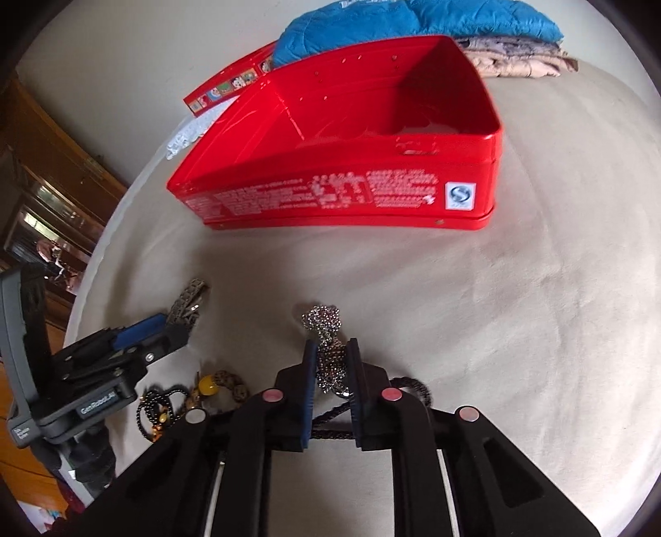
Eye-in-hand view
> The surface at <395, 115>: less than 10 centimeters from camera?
Nope
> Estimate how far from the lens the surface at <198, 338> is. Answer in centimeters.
17.6
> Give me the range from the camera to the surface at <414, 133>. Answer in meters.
0.187
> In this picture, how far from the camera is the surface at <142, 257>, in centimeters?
28.2
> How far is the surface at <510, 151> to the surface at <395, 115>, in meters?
0.120
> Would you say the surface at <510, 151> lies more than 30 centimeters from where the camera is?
Nope
